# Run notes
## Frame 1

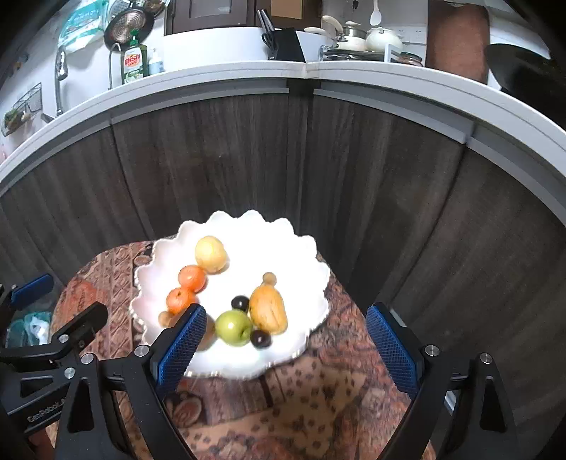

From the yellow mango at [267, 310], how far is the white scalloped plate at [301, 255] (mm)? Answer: 105
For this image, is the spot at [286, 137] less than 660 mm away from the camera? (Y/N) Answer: Y
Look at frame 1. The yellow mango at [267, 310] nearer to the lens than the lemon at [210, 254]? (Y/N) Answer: Y
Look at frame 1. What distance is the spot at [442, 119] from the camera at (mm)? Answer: 176
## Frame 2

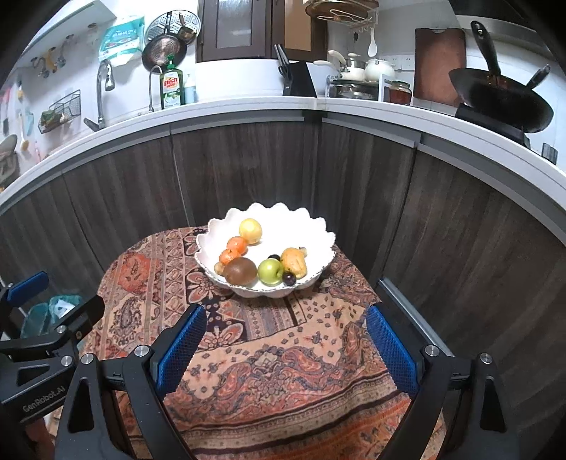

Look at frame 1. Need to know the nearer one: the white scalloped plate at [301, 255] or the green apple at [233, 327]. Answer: green apple
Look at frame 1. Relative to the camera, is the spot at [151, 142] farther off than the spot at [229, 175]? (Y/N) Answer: N
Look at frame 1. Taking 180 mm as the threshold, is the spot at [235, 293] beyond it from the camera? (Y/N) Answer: Y
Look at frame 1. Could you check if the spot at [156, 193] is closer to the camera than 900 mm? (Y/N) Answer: Y
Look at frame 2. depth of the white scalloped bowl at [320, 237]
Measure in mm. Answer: 473
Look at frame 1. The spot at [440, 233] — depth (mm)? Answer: 237
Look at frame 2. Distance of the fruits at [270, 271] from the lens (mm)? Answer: 396
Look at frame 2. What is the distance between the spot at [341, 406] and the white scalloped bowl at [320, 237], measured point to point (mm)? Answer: 338
